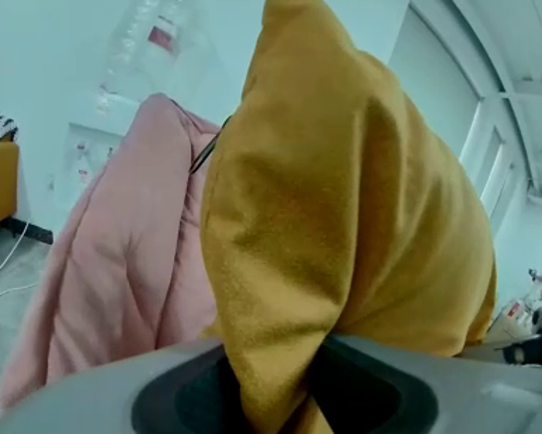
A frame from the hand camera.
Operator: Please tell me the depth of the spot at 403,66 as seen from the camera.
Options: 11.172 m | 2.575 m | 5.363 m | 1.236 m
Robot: 1.236 m
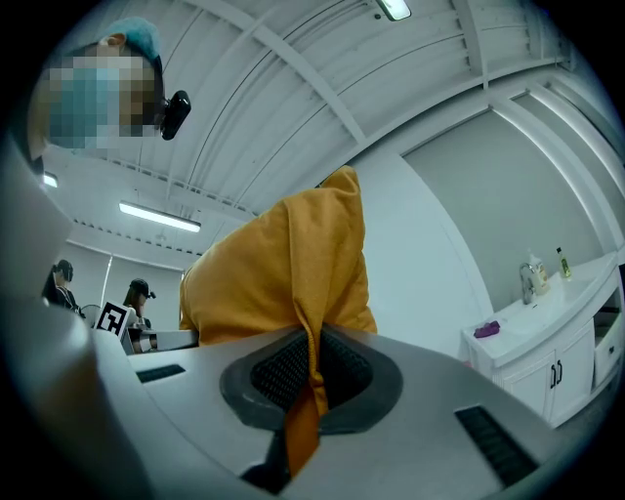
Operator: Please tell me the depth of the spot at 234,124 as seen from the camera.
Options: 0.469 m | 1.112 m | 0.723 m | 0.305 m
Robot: 1.112 m
